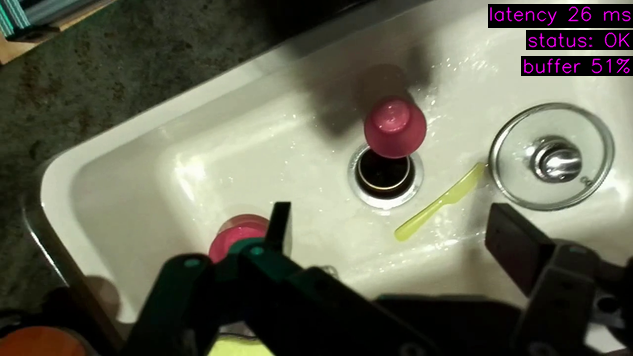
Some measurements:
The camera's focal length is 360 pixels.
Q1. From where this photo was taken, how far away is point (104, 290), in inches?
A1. 18.0 in, roughly.

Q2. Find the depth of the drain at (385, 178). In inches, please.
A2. It's about 21.7 in away.

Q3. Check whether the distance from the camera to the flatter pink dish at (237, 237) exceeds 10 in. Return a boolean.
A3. true

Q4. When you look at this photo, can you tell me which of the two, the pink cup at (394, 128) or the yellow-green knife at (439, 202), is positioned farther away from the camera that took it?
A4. Probably the yellow-green knife.

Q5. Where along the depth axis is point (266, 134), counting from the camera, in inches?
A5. The camera is 21.8 in from point (266, 134).

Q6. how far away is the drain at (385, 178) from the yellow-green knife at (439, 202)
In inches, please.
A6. ~3.5 in

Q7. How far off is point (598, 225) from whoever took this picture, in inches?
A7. 20.5 in from the camera.

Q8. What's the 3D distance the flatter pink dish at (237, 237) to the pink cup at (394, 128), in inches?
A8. Roughly 12.2 in.

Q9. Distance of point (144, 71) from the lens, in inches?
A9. Around 12.7 in.

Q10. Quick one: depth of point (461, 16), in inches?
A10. The depth is 17.8 in.

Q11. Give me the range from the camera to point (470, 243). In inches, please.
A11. The depth is 21.9 in.

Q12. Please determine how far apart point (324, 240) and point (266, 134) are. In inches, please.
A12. Looks like 7.7 in.

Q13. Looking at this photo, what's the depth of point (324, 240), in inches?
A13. Depth: 23.3 in.

